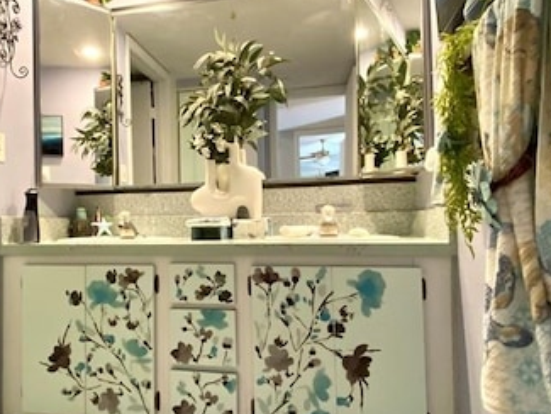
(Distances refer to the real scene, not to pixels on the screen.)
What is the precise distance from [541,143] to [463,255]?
76 centimetres

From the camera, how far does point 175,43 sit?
2071 millimetres

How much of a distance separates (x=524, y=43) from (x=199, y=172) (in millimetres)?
1560

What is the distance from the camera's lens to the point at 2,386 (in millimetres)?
1613

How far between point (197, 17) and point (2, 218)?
1.30 metres

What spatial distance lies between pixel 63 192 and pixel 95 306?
0.74m

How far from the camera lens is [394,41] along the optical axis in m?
1.81

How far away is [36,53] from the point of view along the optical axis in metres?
1.87

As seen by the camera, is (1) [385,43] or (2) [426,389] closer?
(2) [426,389]

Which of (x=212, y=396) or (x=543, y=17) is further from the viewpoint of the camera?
(x=212, y=396)

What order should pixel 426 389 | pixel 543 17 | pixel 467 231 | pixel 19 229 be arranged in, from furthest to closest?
pixel 19 229, pixel 426 389, pixel 467 231, pixel 543 17

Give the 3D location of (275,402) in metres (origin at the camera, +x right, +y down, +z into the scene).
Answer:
(-0.02, 0.68, 1.49)

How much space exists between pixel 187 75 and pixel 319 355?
1.43 meters

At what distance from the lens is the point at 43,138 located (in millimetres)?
1888

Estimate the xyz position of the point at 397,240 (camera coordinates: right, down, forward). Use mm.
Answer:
(397, 112, 1512)

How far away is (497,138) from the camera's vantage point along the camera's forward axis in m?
0.74

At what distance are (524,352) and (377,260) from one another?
0.73 meters

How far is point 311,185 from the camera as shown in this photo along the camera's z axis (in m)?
2.00

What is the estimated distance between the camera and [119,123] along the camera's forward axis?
6.81 feet

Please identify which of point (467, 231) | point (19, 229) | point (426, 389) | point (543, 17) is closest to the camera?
point (543, 17)

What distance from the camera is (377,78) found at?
1912mm

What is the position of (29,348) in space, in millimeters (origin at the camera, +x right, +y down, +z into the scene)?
(-1004, 573, 1593)

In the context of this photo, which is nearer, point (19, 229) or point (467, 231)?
point (467, 231)
